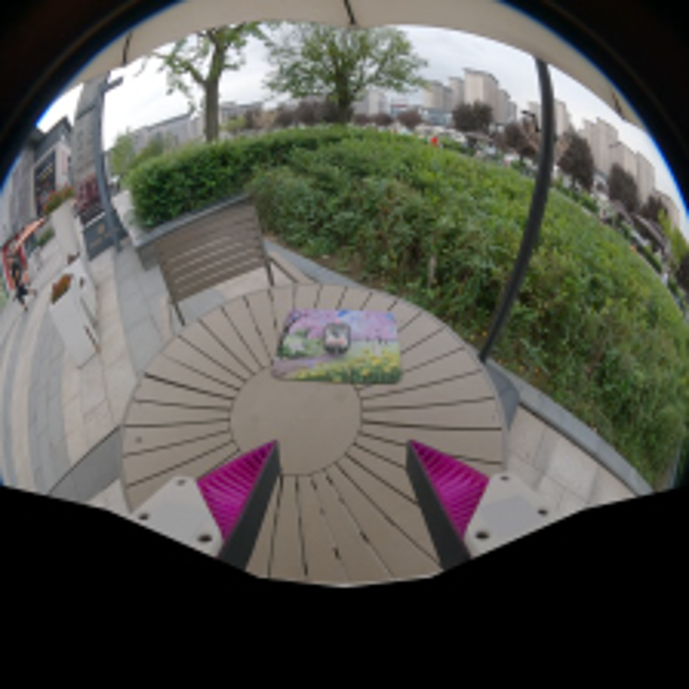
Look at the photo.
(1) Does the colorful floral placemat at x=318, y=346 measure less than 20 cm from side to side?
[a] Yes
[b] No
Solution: b
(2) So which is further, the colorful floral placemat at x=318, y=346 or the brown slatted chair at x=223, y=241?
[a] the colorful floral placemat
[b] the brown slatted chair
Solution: b
